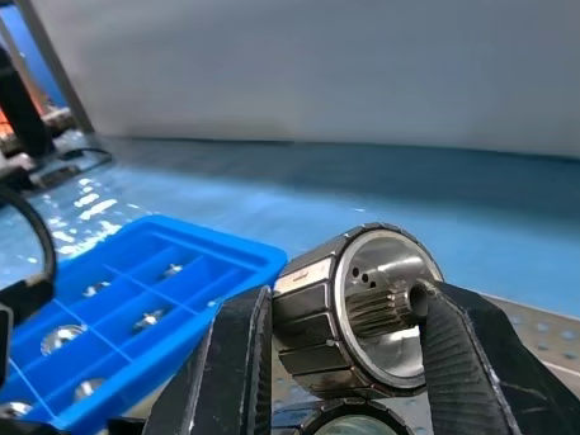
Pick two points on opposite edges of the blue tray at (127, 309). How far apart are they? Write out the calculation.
Real size ~ 19.1 cm
Edges: (27, 402), (212, 231)
Size in the image = sqrt((212 - 27)**2 + (402 - 231)**2) = 252 px
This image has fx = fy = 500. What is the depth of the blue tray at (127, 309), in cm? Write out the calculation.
Distance from the camera = focal length * real size / size in the image = 500 * 19.1 / 252 = 37.9 cm
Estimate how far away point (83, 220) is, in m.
0.741
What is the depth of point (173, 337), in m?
0.309
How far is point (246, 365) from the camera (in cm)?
7.0
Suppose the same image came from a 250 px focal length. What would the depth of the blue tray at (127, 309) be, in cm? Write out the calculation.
Distance from the camera = focal length * real size / size in the image = 250 * 19.1 / 252 = 18.9 cm
